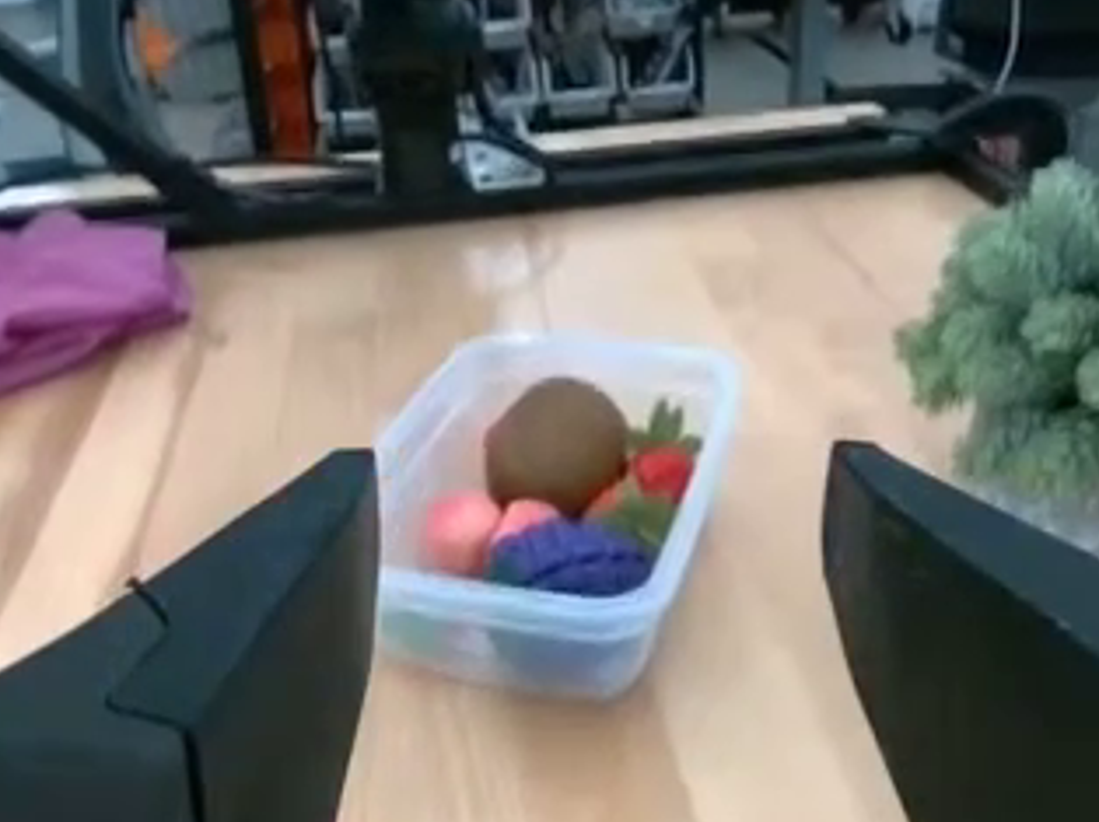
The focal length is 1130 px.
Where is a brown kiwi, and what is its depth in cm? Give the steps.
Position in the image: (558, 435)
Opposite edges: (503, 502), (607, 398)
Size in pixels = √((607 - 503)² + (502 - 398)²) = 147 px
Actual size ≈ 5.9 cm
Distance from the camera = focal length × actual size / size in pixels = 1130 × 5.9 / 147 = 45.4 cm
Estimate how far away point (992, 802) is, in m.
0.076
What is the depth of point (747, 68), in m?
4.236
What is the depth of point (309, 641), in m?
0.079
